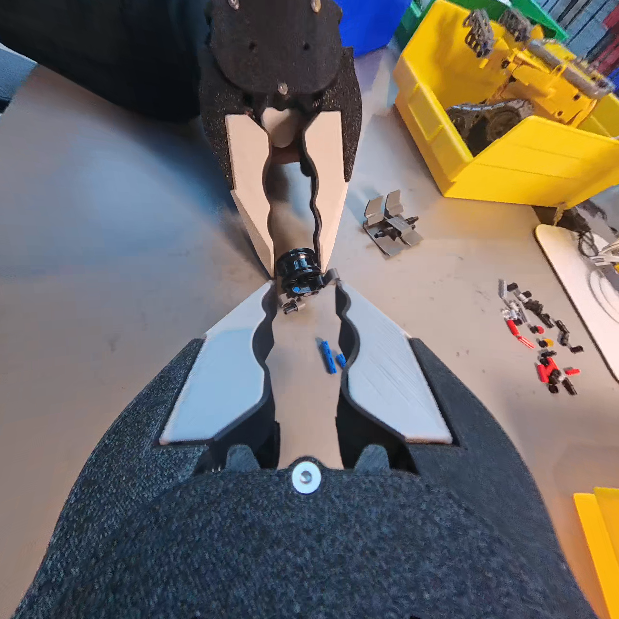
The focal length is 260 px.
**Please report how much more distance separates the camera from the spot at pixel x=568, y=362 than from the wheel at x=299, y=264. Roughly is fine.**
83 millimeters.

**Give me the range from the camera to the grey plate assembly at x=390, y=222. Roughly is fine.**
252 millimeters.

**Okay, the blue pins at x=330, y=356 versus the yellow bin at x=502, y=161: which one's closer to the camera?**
The blue pins.

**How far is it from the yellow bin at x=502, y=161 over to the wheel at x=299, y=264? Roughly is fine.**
259 millimeters.

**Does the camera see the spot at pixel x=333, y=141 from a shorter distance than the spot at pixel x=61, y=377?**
No.

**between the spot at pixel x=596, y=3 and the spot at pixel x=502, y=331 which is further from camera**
The spot at pixel x=596, y=3.

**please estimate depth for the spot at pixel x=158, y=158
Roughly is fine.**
216 millimeters.

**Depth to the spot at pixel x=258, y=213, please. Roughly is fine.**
171 millimeters.

